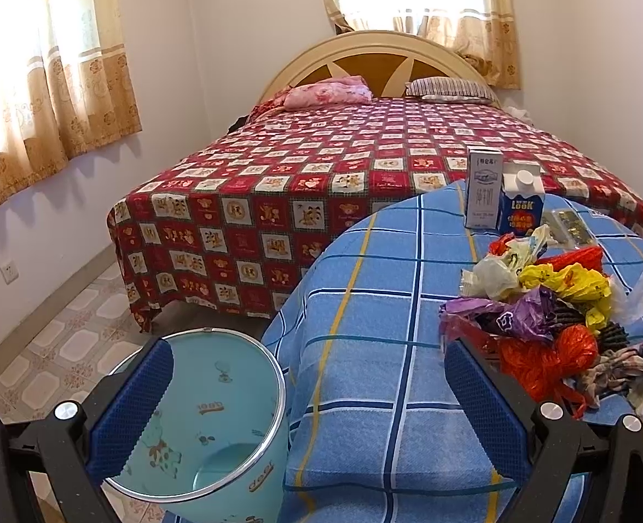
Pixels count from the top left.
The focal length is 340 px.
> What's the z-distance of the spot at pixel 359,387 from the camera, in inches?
11.0 in
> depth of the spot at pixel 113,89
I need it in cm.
161.9 cm
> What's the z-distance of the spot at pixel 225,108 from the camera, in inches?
107.4 in
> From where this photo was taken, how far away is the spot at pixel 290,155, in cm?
106.9 cm
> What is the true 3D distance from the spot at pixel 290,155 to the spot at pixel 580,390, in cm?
102.5 cm
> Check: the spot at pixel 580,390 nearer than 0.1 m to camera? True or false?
false
